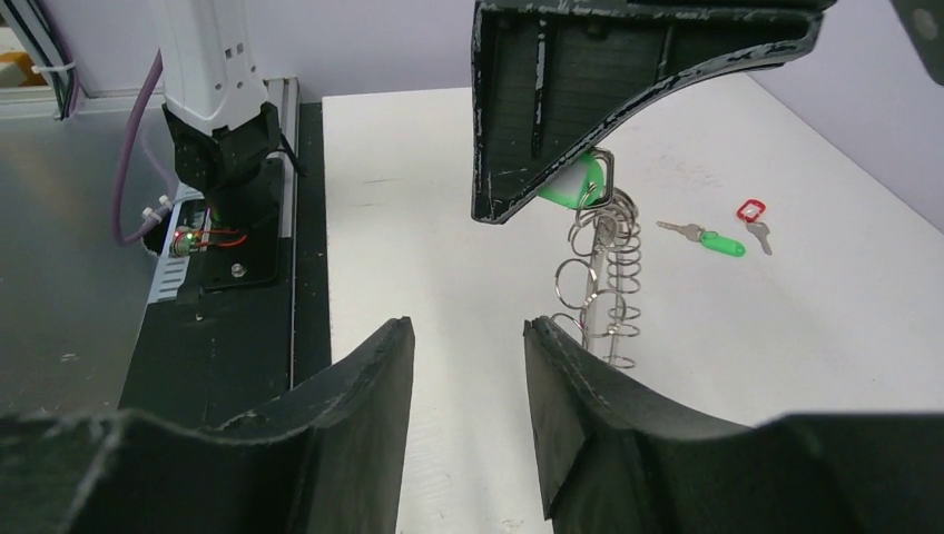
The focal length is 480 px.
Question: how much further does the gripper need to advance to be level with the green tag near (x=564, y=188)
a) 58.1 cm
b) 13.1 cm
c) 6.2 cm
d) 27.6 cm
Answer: c) 6.2 cm

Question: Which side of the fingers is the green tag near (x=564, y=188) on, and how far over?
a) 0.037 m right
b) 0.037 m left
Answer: a) 0.037 m right

